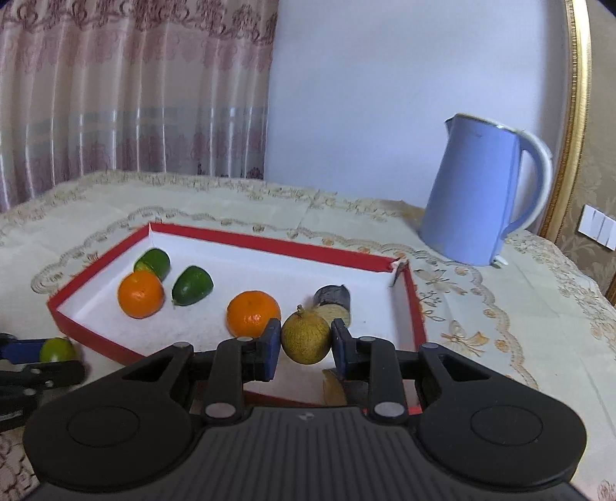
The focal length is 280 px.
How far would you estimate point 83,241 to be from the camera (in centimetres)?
33.3

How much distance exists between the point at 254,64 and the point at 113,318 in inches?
51.16

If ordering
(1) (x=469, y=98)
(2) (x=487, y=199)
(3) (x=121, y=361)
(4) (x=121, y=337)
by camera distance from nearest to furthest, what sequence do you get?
(3) (x=121, y=361), (4) (x=121, y=337), (2) (x=487, y=199), (1) (x=469, y=98)

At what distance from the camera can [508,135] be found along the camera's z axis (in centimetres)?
31.8

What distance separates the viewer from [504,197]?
0.357 m

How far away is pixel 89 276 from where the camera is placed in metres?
0.232

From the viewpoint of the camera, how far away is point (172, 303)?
10.00 inches

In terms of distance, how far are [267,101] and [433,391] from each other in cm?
139.6

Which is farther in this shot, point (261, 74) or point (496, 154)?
point (261, 74)

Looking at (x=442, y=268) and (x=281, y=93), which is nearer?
(x=442, y=268)

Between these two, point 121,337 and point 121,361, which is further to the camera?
point 121,337

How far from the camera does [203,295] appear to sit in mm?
258

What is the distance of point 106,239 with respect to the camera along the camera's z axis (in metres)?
0.347

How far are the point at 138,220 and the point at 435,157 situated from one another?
3.130 feet

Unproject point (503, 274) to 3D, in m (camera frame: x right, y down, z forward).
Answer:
(0.323, 0.029, 0.389)

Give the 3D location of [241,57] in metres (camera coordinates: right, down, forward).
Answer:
(-0.282, -0.875, 1.024)

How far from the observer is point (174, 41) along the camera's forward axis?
73.7cm

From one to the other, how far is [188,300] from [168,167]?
2.991 ft

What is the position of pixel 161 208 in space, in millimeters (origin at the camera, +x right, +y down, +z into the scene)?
(-256, -85, 462)

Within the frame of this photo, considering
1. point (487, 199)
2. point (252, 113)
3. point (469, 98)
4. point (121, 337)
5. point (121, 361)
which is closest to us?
point (121, 361)

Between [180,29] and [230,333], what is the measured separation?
1.086 meters

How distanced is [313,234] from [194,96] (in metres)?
0.904

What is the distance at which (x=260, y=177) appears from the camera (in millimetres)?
1402
